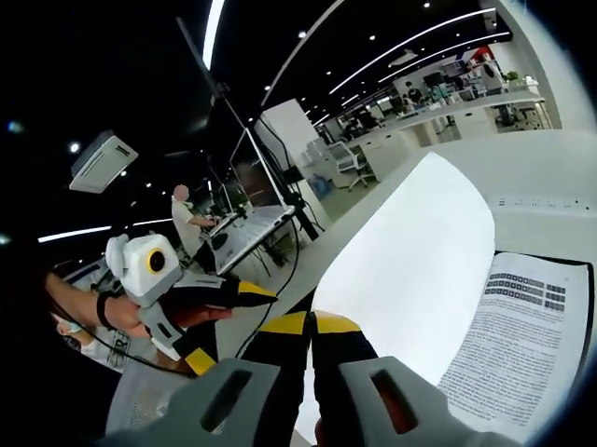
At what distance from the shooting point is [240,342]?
353 mm

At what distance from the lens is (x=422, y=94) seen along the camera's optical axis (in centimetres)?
359.7

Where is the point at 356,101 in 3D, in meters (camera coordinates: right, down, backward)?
(1.444, -3.602, -4.673)

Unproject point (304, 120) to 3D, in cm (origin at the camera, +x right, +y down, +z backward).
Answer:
(-4.1, -263.2, -432.7)

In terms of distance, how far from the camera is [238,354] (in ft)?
1.042

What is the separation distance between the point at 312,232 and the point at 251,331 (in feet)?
1.400

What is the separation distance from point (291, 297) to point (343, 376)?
378 mm

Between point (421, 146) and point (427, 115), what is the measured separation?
0.489 meters

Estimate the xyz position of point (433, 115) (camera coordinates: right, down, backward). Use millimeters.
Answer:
(1650, -1469, -1854)

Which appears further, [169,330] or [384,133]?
[384,133]

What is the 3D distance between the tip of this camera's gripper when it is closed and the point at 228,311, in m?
0.151

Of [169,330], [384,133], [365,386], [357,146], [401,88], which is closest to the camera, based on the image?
[365,386]

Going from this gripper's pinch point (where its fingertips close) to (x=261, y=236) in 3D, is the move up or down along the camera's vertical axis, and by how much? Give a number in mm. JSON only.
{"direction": "up", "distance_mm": 41}

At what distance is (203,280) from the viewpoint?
21.5cm

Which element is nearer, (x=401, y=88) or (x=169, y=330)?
(x=169, y=330)

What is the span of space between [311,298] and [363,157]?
3.122 m

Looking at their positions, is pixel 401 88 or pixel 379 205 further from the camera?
pixel 401 88

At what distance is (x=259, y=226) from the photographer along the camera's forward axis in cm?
54.6

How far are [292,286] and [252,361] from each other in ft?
1.298

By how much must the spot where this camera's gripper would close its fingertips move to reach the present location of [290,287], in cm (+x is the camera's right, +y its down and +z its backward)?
(-4.1, 7.9, -32.5)

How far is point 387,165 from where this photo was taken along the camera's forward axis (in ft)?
8.257

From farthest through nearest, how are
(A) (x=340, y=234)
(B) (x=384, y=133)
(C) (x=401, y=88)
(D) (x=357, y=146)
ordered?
1. (C) (x=401, y=88)
2. (D) (x=357, y=146)
3. (B) (x=384, y=133)
4. (A) (x=340, y=234)

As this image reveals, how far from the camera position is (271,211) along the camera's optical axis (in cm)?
59.2

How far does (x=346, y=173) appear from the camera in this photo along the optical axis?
336.4 cm

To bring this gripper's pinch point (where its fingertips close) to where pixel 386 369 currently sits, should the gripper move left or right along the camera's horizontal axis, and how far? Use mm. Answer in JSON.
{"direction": "right", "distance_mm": 23}

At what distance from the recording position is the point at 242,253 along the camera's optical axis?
46.4cm

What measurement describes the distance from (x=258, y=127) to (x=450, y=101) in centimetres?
504.0
